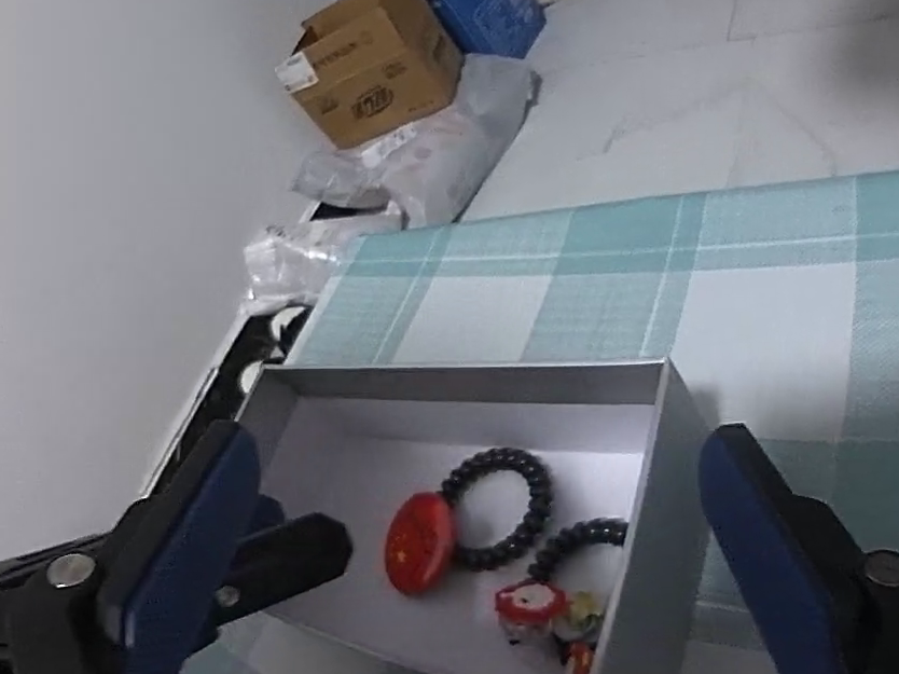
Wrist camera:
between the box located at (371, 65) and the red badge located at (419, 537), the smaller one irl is the red badge.
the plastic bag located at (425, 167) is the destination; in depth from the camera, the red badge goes farther
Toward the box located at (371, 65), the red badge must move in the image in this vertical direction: up.
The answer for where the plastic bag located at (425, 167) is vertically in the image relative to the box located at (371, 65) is down.
